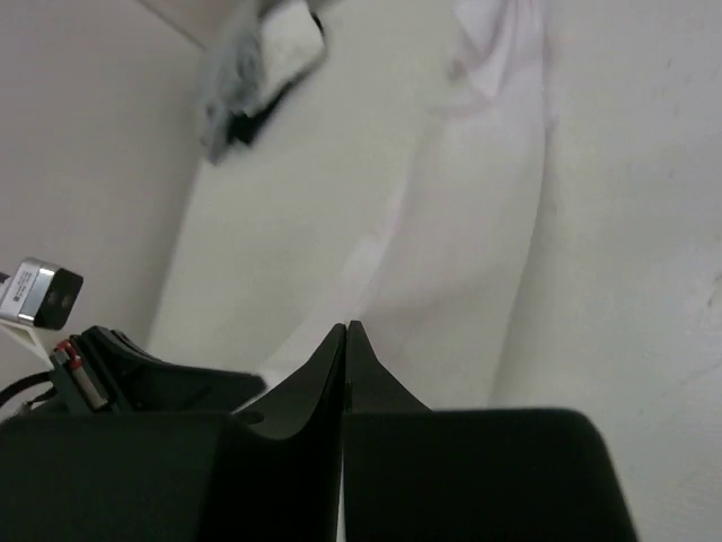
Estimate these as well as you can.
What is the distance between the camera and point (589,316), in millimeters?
About 295 mm
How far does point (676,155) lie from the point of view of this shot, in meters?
About 0.288 m
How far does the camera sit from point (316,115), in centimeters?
About 58.0 cm
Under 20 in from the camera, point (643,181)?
Yes
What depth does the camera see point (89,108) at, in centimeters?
About 71.7 cm
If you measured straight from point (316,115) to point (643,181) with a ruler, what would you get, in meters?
About 0.405 m
